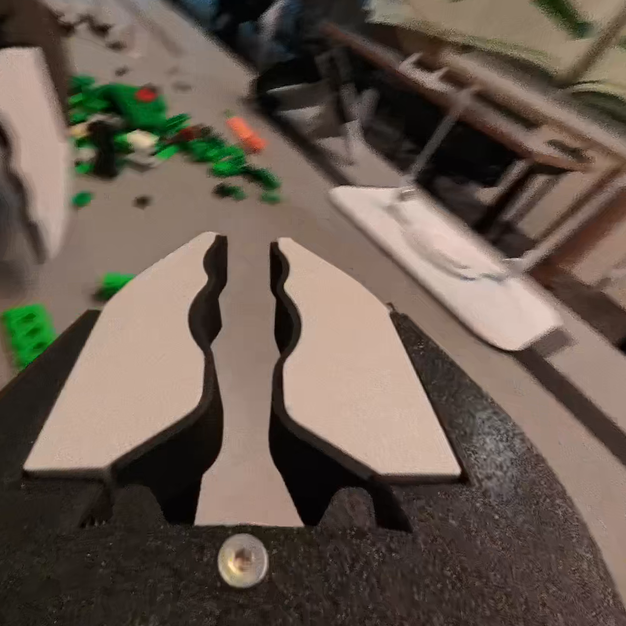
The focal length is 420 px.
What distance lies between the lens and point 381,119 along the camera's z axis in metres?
4.03

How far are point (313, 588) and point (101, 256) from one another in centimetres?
21.3

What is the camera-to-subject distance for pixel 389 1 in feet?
1.16

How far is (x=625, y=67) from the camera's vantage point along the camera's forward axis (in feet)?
0.98

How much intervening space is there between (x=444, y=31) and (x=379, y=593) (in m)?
0.39

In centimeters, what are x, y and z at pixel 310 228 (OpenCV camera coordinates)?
(-0.5, -7.6, 36.1)

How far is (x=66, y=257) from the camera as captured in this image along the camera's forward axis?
0.668 feet

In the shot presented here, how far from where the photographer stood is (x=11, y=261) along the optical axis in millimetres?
184

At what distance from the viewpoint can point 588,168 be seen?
1.92m

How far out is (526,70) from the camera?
1.084 feet

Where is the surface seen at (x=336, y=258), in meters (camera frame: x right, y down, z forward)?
(0.016, -0.047, 0.346)

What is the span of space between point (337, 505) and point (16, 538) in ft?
0.14

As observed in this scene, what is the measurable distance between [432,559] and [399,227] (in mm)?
415

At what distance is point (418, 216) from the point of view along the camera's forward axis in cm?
49.4

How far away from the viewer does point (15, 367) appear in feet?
0.51

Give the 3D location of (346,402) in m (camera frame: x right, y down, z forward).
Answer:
(0.005, 0.015, 0.077)
